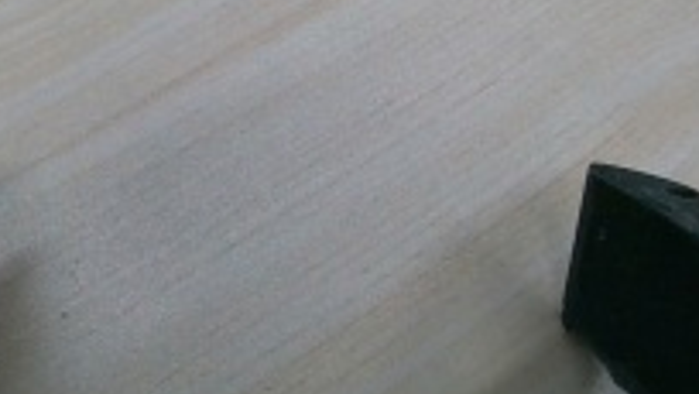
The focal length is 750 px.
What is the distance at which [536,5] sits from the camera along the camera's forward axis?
0.142 m

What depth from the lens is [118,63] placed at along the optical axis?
0.409 feet

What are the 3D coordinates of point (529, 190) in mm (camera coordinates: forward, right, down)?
(128, 28, -1)

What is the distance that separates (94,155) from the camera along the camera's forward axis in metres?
0.119

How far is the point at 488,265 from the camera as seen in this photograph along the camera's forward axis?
4.76 inches

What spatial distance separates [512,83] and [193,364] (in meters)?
0.071

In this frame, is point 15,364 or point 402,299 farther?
point 402,299

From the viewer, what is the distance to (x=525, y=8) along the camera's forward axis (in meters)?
0.141

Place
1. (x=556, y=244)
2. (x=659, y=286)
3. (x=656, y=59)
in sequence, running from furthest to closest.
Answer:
(x=656, y=59)
(x=556, y=244)
(x=659, y=286)

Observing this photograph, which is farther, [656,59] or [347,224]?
[656,59]

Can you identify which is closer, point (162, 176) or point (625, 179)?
point (625, 179)

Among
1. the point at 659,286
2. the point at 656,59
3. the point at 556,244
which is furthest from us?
the point at 656,59

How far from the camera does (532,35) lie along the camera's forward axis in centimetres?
13.9

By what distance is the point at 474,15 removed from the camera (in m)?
0.139

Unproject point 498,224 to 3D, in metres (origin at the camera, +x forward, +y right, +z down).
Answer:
(0.125, 0.023, 0.004)

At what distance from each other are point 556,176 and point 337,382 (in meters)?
0.051

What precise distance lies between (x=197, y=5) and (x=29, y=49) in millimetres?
31

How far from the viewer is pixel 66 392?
89 millimetres

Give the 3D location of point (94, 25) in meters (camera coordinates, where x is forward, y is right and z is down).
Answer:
(0.127, -0.046, -0.031)

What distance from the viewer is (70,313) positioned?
93 mm

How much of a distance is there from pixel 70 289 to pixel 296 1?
2.71 inches

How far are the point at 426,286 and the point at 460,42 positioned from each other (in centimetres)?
4.5

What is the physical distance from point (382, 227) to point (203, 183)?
1.15 inches
